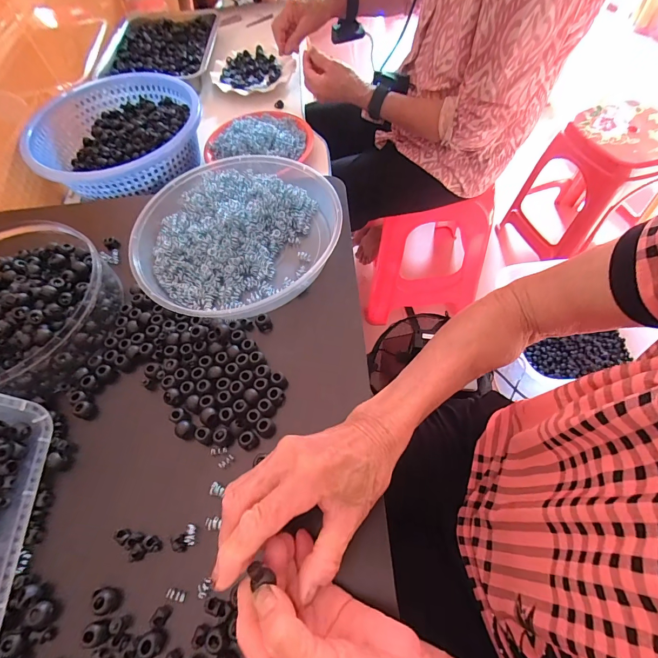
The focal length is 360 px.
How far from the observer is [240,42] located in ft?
2.949

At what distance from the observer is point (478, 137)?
25.60 inches

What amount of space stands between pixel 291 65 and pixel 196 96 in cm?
30.9

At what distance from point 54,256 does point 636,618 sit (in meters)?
0.592

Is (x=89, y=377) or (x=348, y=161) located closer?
(x=89, y=377)

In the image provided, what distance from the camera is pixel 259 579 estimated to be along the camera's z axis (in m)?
0.218

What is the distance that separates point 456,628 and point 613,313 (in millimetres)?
378

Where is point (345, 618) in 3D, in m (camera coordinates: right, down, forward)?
(0.011, 0.189, 0.236)

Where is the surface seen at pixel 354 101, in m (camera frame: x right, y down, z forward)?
(0.051, -0.453, 0.727)

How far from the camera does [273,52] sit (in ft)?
2.865

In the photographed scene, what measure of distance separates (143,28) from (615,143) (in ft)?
4.149

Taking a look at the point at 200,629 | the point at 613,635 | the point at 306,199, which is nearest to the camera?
the point at 613,635

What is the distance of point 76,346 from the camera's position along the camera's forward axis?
368 mm

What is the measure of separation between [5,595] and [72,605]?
45 mm

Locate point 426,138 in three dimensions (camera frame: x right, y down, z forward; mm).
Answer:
(195, -380, 728)

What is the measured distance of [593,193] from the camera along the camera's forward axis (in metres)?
0.995

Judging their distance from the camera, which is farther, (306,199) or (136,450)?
(306,199)

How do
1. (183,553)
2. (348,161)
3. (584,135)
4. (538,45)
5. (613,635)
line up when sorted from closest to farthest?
(613,635) < (183,553) < (538,45) < (348,161) < (584,135)

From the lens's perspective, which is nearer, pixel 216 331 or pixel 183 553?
pixel 183 553

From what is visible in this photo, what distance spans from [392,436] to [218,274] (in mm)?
260

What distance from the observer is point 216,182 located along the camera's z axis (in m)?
0.454

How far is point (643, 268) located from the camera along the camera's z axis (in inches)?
9.87

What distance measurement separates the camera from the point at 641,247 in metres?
0.254
